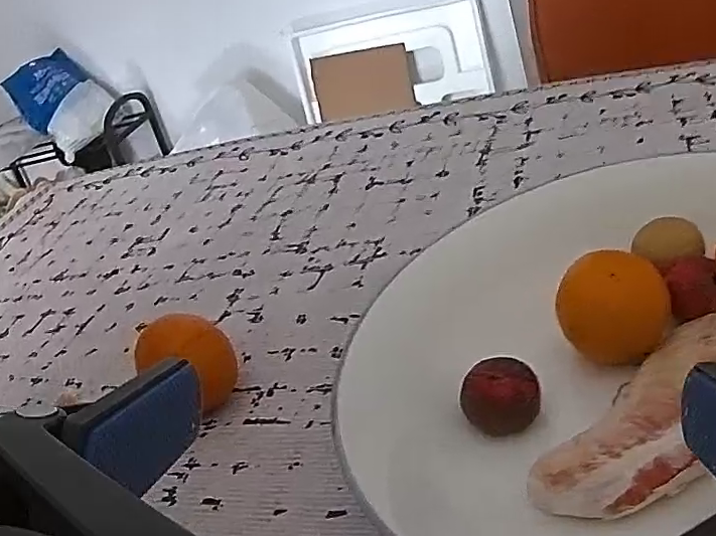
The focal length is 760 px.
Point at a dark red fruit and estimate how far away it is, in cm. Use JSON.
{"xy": [499, 395], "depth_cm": 22.7}
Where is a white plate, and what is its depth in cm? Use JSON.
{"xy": [417, 428], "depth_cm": 22.3}
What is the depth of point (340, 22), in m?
1.788
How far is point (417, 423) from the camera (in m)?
0.225
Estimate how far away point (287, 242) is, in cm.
39.4
